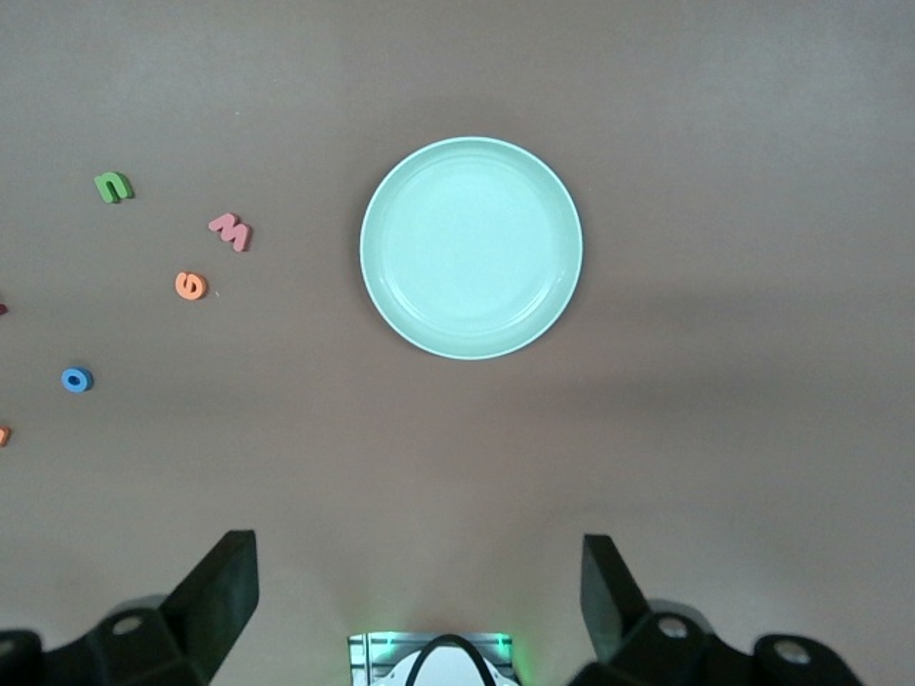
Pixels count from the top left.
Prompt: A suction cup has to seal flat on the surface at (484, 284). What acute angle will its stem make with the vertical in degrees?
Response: 1°.

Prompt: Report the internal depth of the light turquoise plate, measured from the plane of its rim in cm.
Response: 1.9 cm.

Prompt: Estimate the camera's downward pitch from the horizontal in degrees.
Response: 72°.

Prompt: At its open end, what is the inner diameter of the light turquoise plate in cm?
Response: 18.8 cm.

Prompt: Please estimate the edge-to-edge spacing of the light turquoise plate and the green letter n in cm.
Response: 20.9 cm.

